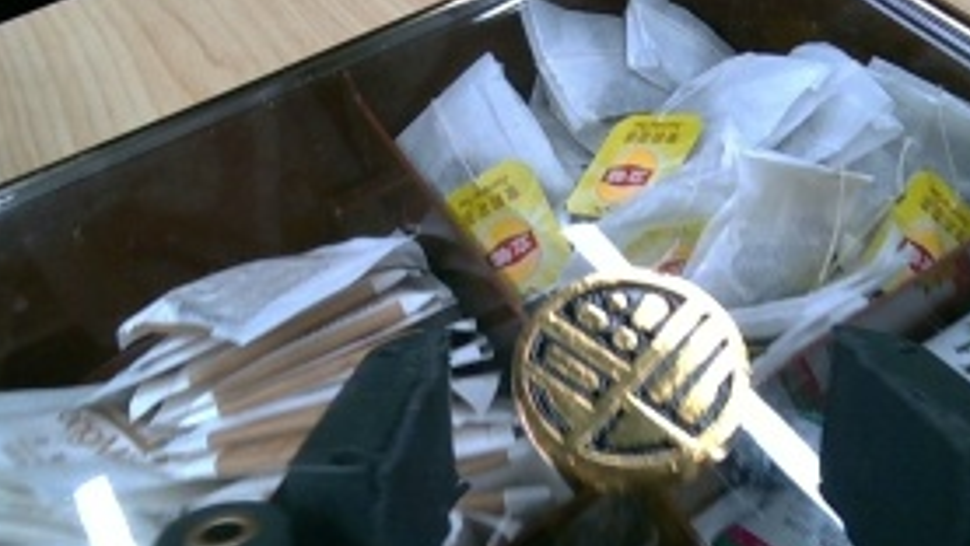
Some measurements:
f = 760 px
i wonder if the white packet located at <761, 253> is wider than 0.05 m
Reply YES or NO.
NO.
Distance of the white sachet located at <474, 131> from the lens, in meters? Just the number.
0.191
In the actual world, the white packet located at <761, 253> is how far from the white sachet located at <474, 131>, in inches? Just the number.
3.1
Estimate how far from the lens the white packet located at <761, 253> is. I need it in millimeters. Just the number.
160
